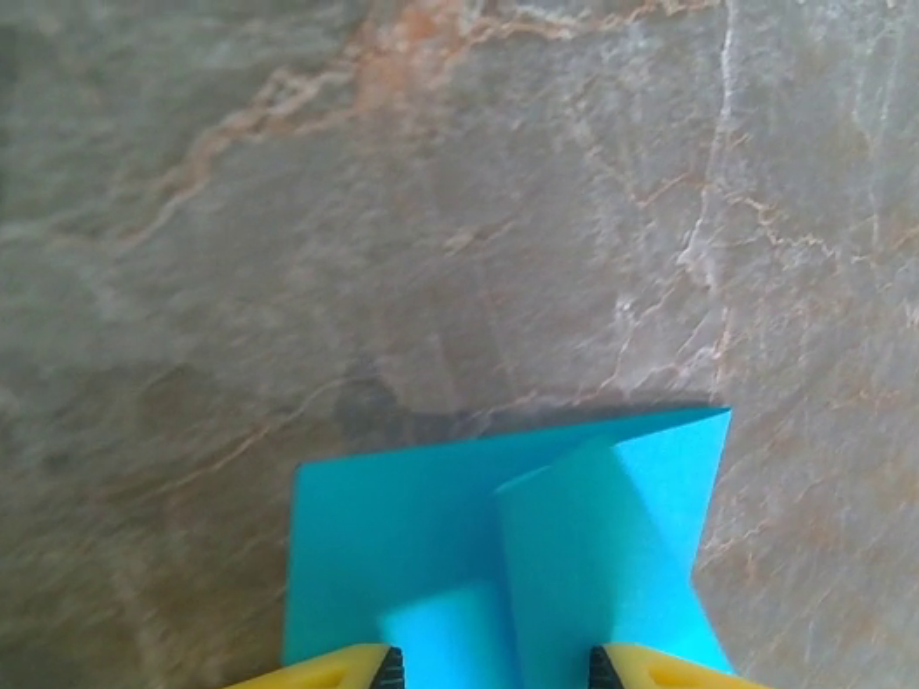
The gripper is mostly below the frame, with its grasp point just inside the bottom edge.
[request] Tell me the horizontal and vertical moves to align the end effector with the paper plane near (x=408, y=541).
[reply] 1.1 centimeters left, 1.9 centimeters up
